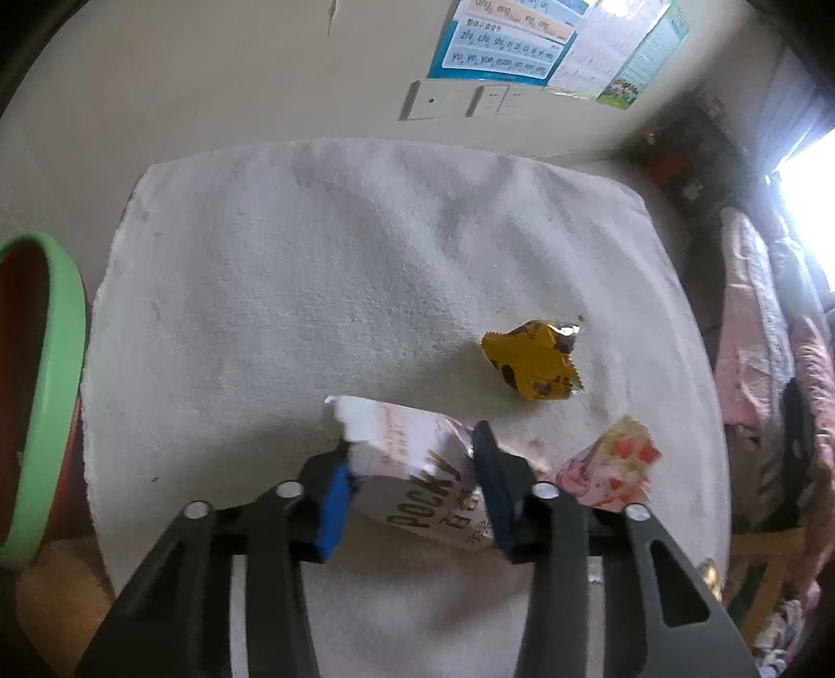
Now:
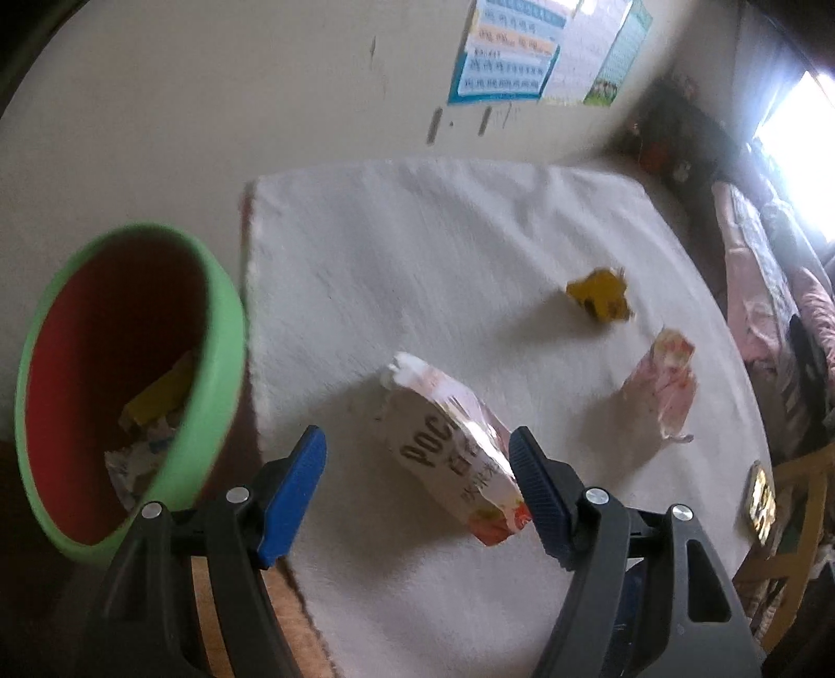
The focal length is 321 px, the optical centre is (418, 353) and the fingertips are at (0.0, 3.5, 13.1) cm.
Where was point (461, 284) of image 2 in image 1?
[314, 325]
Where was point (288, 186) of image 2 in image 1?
[168, 179]
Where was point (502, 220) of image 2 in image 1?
[413, 229]
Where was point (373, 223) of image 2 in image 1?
[233, 230]
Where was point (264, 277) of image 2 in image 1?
[106, 303]
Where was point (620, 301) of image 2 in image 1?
[558, 375]
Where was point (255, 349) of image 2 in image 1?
[85, 392]
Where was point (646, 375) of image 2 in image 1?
[569, 485]
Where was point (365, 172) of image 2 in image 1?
[255, 157]
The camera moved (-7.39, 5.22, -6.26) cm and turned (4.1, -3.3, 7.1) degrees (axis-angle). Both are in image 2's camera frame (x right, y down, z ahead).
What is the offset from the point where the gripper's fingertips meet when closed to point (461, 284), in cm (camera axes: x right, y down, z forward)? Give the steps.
In image 1: (314, 325)
Lens distortion: small
Corrected for the turn = (314, 325) rotated by (-4.1, 3.3, -7.1) degrees = (333, 360)
Disparity in x = 333 - 461 = -128 px
Pixels from centre = 333 - 418 = -85 px
Depth = (focal length × move right - pixels from centre × move ahead) / disparity = (321 × (-7.39) - (-85) × (-6.26)) / (-128) = (-2372.19 - 532.1) / (-128) = -2904.29 / (-128) = 22.7 cm
Right of the camera = (x - centre x) × depth / focal length = (461 - 418) × 22.7 / 321 = 3.0 cm
Down from the camera = (y - centre y) × depth / focal length = (284 - 353) × 22.7 / 321 = -4.9 cm
From the fingertips = (right, down, depth) - fingertips = (3.0, -4.9, 22.7) - (0.0, 3.5, 13.1) = (3.0, -8.4, 9.6) cm
Is that point where the fingertips would close? no
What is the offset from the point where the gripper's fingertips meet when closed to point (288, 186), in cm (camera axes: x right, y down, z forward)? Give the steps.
In image 1: (168, 179)
Lens distortion: too large to triangulate
Estimated depth ≈ 23.3 cm
Right of the camera ≈ -11.1 cm
Down from the camera ≈ -14.3 cm
From the fingertips = (right, down, depth) - fingertips = (-11.1, -14.3, 23.3) - (0.0, 3.5, 13.1) = (-11.1, -17.8, 10.2) cm
Is that point where the fingertips would close? no
